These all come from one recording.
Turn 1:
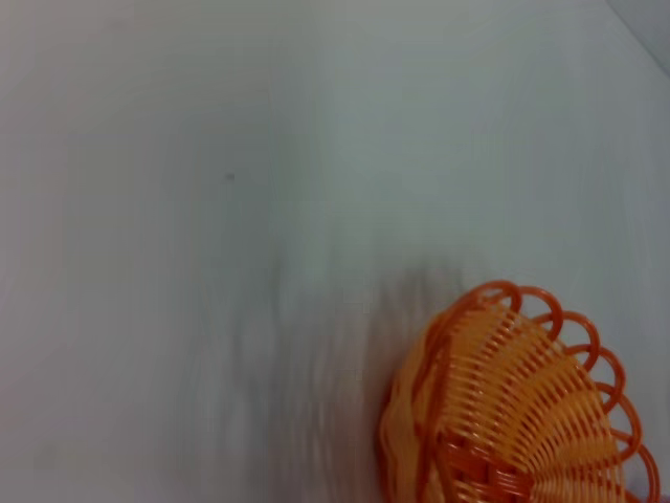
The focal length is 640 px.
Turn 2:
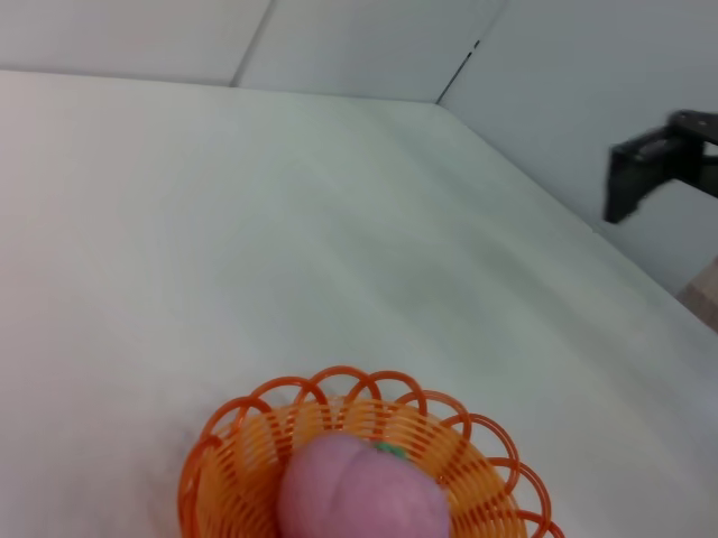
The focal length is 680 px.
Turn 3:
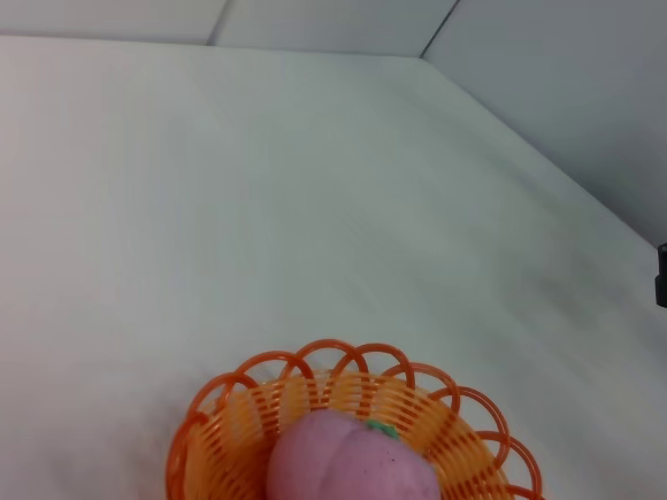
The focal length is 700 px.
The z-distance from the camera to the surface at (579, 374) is 48.7 cm.
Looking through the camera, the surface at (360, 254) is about 45.4 cm away.
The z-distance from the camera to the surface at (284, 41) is 65.9 cm.
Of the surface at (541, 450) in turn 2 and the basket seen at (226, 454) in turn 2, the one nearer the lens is the basket seen at (226, 454) in turn 2.
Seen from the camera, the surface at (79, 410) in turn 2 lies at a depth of 26.9 cm.
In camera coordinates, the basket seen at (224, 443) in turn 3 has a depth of 26.2 cm.
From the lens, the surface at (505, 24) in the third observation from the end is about 36.4 cm away.
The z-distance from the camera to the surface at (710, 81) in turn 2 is 77.1 cm.
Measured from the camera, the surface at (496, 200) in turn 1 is 32.1 cm away.
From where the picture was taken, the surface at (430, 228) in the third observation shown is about 53.8 cm away.
